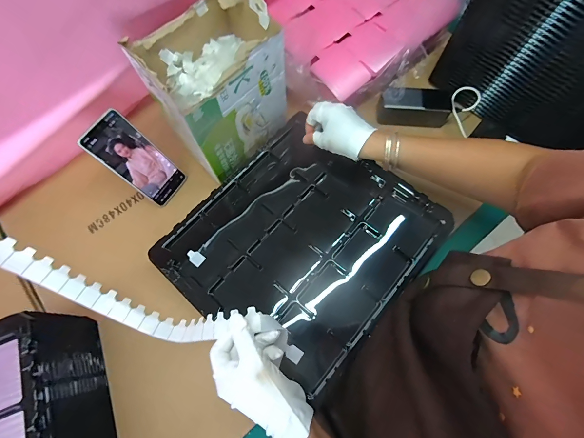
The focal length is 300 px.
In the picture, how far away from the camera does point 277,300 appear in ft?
1.489

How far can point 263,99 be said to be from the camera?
18.98 inches

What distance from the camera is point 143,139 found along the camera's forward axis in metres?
0.508

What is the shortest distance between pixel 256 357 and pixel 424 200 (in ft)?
1.191

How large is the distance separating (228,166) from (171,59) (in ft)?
0.611

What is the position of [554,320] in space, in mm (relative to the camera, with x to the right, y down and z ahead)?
(195, 75, 221)

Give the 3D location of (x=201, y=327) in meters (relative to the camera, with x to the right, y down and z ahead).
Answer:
(-0.114, 0.136, 0.373)

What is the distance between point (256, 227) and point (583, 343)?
15.67 inches

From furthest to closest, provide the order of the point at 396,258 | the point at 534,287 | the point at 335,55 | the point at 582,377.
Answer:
the point at 335,55
the point at 396,258
the point at 534,287
the point at 582,377

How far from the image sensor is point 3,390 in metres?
0.348

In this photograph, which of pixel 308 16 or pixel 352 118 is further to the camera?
pixel 308 16

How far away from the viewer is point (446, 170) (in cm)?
44.7

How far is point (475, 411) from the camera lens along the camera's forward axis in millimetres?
236

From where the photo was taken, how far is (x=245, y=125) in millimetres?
494

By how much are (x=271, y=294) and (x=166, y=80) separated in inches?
15.09

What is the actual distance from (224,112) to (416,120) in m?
0.388

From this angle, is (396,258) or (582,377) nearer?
(582,377)

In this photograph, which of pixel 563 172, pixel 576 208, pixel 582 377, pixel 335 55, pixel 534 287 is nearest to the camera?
pixel 582 377

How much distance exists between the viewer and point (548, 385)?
208 mm

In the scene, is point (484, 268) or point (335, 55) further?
point (335, 55)

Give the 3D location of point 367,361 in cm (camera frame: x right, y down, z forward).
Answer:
(9.2, 17.4, 36.3)

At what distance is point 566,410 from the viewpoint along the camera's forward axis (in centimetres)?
19.4

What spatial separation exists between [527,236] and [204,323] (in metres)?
0.363
